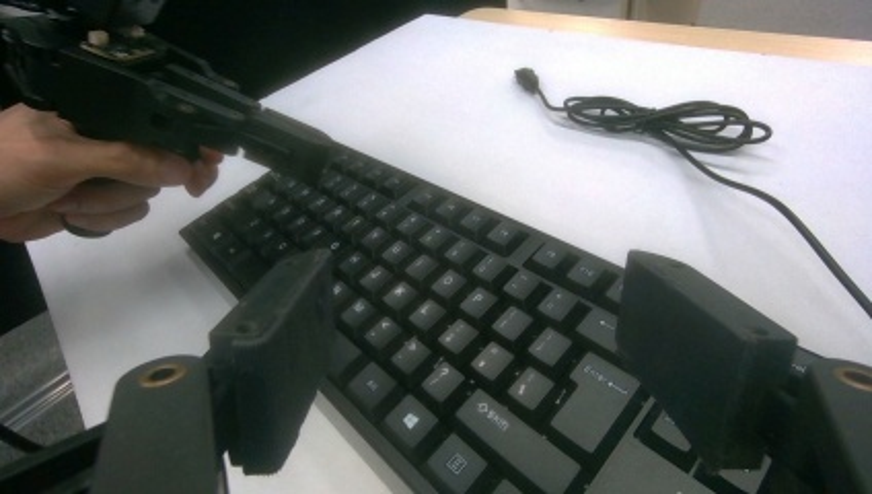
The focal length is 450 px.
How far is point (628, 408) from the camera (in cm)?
15.5
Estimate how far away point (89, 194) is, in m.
0.224
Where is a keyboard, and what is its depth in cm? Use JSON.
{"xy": [480, 383], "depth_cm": 17.7}
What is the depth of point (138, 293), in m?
0.286
